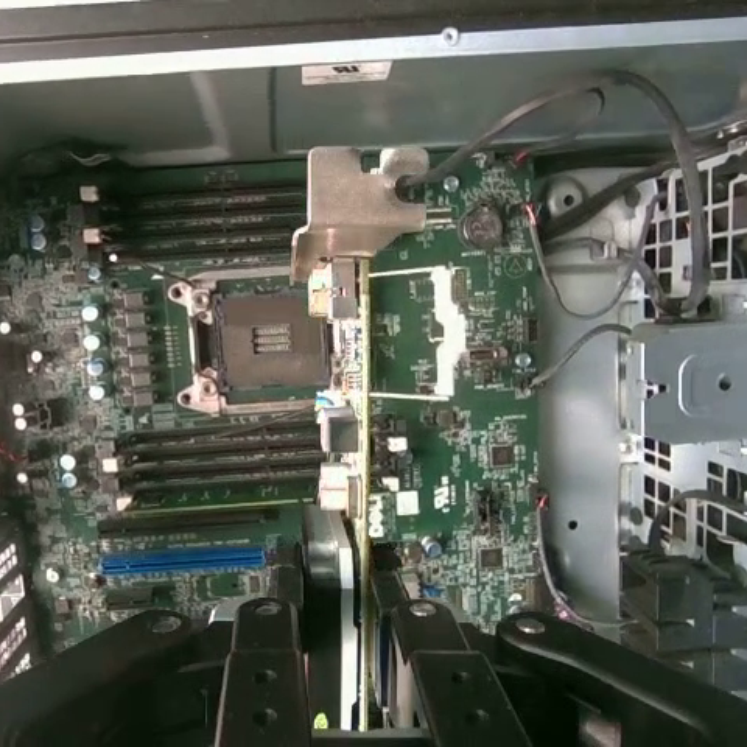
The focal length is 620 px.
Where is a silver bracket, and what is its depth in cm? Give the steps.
Position in the image: (715, 380)
Endpoints: (715, 322), (717, 439)
Apparent span = √((717 − 715)² + (439 − 322)²) = 117 px
Real span ≈ 4.9 cm
Distance from the camera = focal length × real span ÷ apparent span = 620 × 4.9 ÷ 117 = 26.0 cm
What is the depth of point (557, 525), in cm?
35.6
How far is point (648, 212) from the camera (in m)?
0.311
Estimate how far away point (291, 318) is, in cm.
32.1
